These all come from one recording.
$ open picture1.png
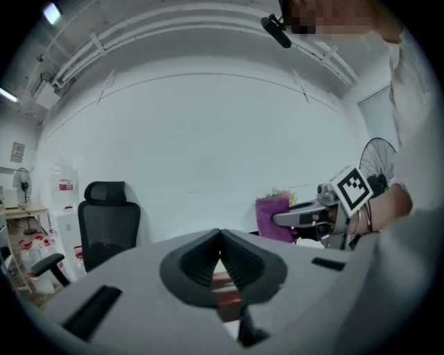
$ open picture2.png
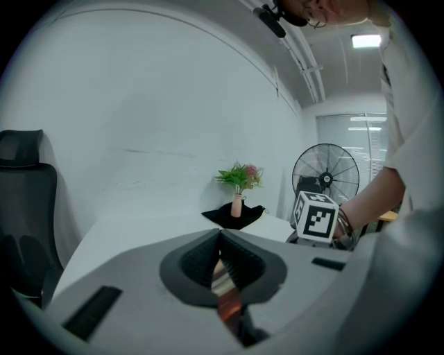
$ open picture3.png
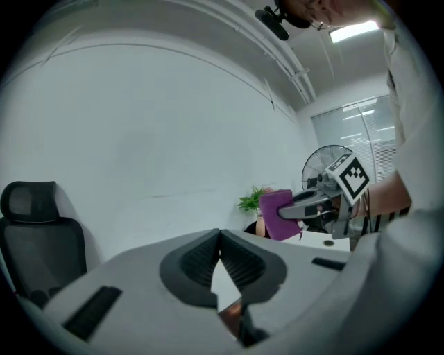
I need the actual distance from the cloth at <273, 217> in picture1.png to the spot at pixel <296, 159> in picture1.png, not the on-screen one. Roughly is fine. Around 82 cm.
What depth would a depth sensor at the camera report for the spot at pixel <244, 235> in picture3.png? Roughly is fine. Around 9 cm.
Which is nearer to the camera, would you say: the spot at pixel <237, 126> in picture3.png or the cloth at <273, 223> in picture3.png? The cloth at <273, 223> in picture3.png.
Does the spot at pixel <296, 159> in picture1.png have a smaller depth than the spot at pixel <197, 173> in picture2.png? Nope.
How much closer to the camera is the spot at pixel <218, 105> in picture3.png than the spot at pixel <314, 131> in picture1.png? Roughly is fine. 20 cm.
